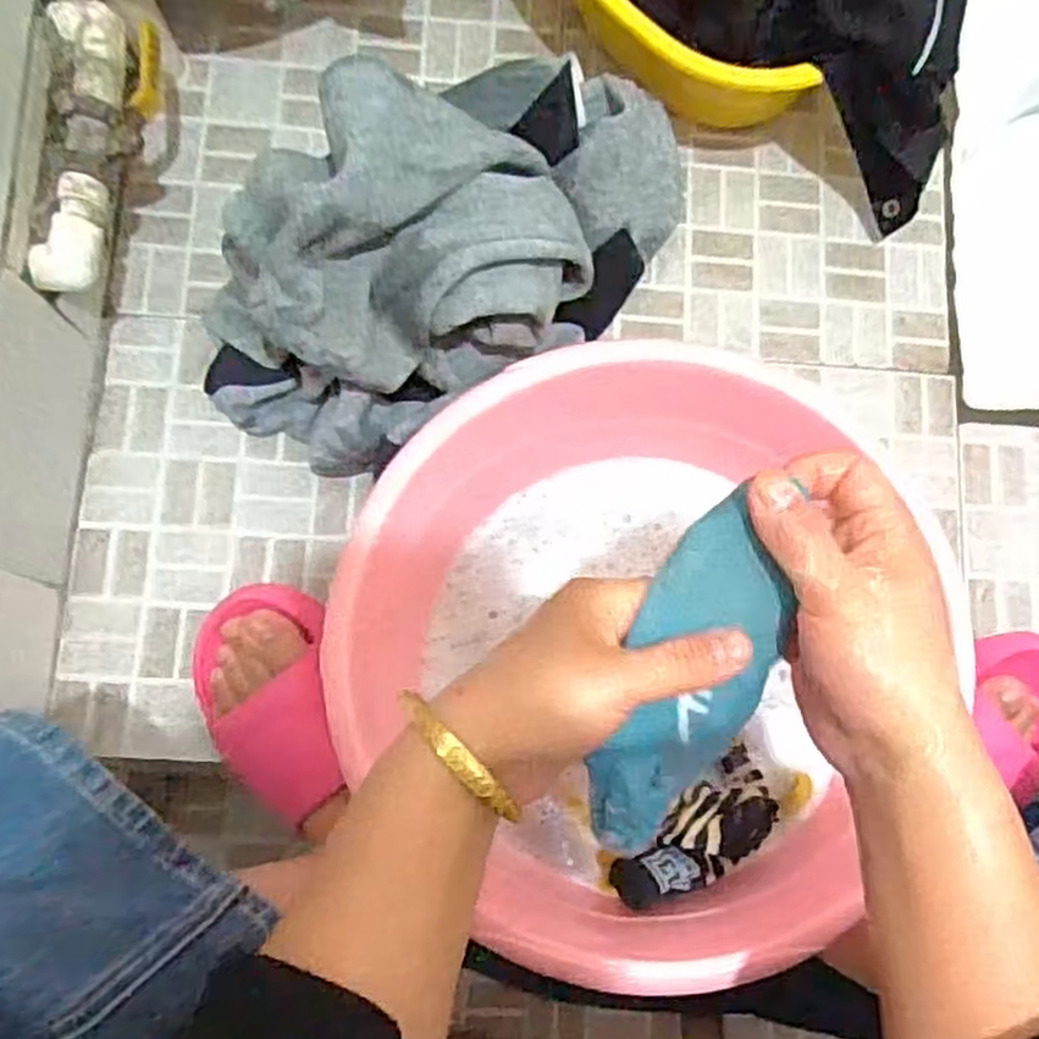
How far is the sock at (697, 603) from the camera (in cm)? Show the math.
Endpoints: (761, 541), (601, 847)
Real size: about 13.9 cm
Apparent size = sqrt((761 - 601)^2 + (847 - 541)^2) = 345 px
Focal length: about 860 px
Distance from the camera = focal length * real size / apparent size = 860 * 13.9 / 345 = 34.6 cm
